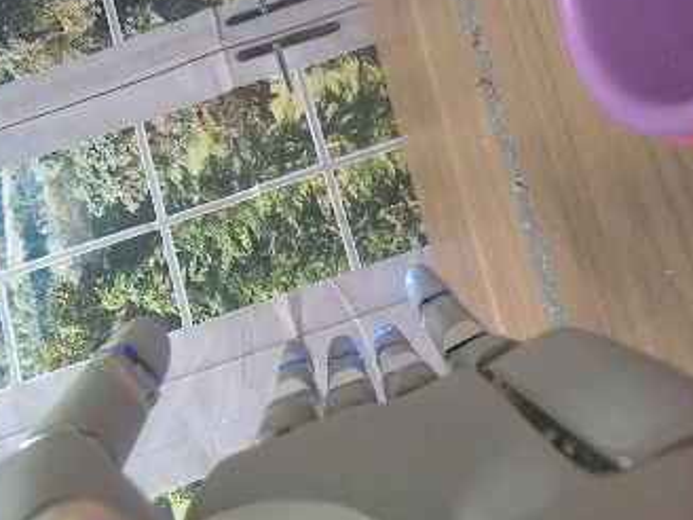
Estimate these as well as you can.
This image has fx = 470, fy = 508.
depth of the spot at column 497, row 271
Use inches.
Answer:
It's roughly 13.3 in from the lens.
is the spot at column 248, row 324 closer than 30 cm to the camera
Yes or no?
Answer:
No
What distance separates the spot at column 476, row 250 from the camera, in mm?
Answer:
Close to 374 mm.
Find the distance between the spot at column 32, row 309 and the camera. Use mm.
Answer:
515 mm or so.
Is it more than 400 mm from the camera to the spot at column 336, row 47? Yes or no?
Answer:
Yes
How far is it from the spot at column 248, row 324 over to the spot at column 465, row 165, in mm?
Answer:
Close to 285 mm.
